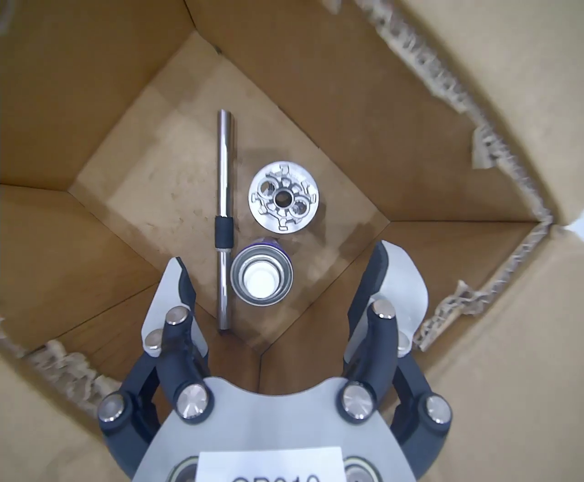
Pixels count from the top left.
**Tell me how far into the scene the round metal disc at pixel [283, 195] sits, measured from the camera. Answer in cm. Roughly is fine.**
19

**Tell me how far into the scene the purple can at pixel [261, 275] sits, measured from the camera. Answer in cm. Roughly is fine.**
19

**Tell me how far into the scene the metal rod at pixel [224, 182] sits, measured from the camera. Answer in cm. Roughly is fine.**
22

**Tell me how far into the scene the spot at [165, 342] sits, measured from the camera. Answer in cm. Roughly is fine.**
7

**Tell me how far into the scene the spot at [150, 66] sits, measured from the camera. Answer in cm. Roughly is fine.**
20

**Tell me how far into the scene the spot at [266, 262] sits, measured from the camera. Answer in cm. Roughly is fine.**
19

